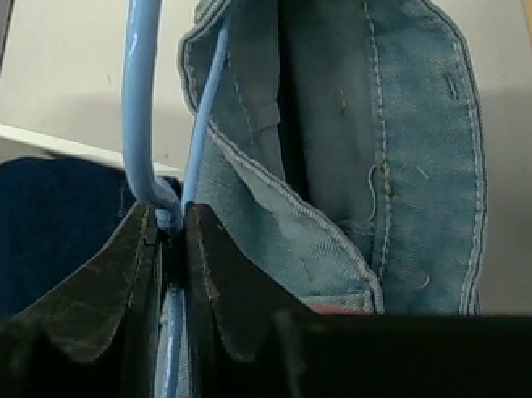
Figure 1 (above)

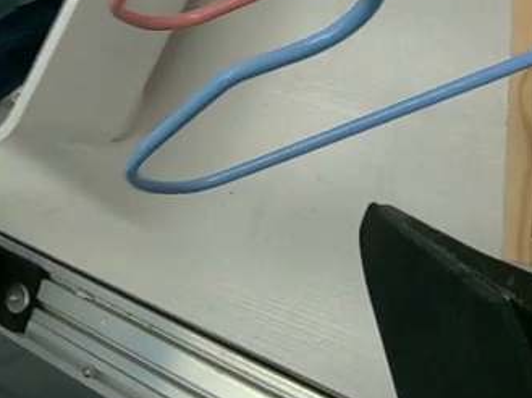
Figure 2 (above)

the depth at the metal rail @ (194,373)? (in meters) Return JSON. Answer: {"result_m": 0.547}
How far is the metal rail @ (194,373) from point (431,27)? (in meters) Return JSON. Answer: {"result_m": 0.335}
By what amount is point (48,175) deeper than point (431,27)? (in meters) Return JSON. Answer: {"result_m": 0.134}
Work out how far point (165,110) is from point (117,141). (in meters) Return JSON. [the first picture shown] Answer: {"result_m": 0.071}
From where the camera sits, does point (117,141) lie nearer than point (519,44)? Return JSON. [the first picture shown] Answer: {"result": false}
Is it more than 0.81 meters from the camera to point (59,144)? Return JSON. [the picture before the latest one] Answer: {"result": false}
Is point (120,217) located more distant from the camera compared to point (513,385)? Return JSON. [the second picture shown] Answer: {"result": true}
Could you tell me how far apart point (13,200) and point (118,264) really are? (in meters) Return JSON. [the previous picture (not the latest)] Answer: {"result_m": 0.411}
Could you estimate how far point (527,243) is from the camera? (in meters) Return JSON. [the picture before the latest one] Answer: {"result_m": 0.521}
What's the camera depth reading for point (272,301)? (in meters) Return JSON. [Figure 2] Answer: {"result_m": 0.524}
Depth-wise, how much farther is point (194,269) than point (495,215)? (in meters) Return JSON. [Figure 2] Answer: {"result_m": 0.086}
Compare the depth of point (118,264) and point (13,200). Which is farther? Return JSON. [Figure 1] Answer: {"result": "point (13,200)"}
